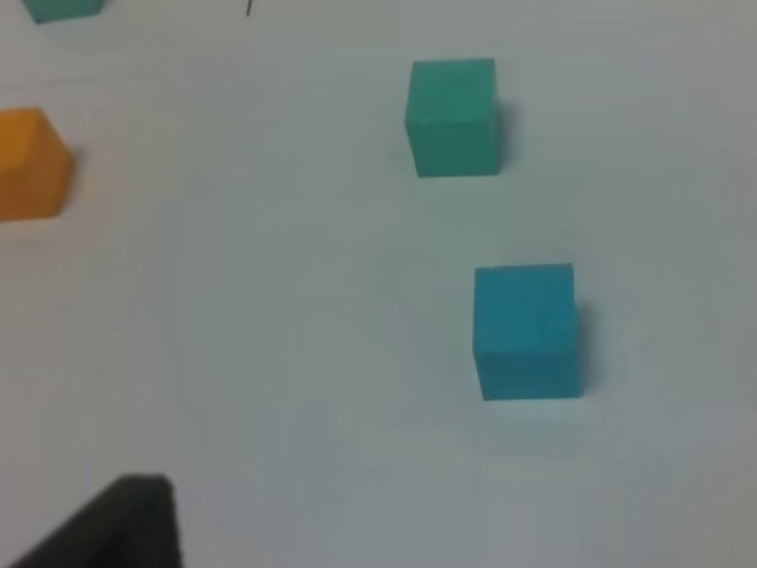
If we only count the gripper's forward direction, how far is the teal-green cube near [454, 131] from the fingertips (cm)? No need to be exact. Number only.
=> 32
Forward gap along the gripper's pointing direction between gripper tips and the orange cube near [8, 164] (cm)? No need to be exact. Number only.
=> 33
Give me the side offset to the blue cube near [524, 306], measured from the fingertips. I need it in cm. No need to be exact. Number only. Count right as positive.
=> 3
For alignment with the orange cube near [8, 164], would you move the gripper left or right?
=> left
